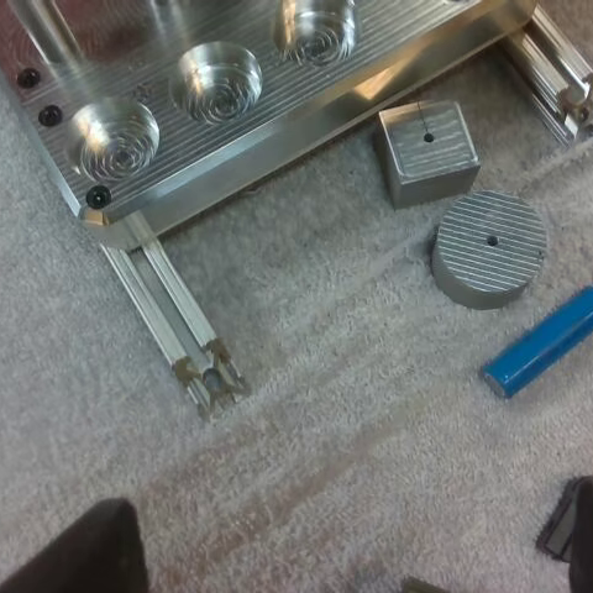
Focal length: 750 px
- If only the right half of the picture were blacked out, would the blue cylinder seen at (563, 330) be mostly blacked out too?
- yes
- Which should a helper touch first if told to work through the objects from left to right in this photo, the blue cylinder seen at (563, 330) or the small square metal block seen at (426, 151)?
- the small square metal block
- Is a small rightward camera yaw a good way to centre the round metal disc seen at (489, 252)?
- yes
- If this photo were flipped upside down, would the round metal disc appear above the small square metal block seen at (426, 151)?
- yes
